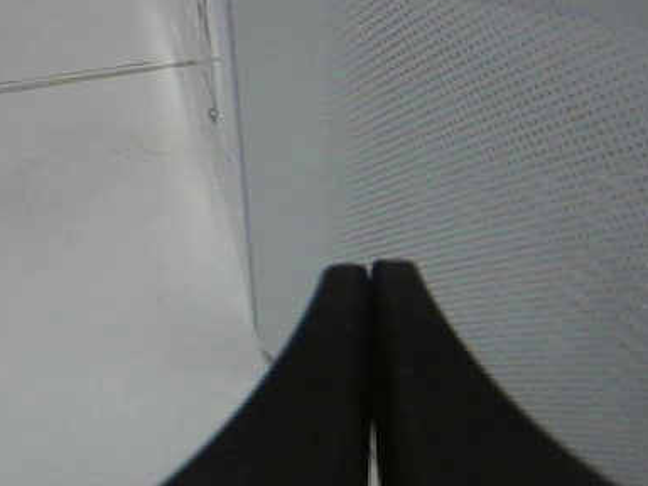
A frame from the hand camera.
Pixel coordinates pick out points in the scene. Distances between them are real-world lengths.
| point-to-point distance the spot at pixel 353,309–the spot at pixel 550,226 | 93 mm |
| the spot at pixel 621,280 vs the spot at pixel 7,383 nearer | the spot at pixel 621,280 |
| the spot at pixel 532,334 depth (from camera) | 206 mm |
| nearer of the spot at pixel 24,218 and the spot at pixel 27,448 | the spot at pixel 27,448 |
| the spot at pixel 550,226 camera depth | 183 mm |
| the spot at pixel 353,309 camera depth | 103 mm |
| the spot at pixel 532,334 → the spot at pixel 24,218 length | 294 mm |
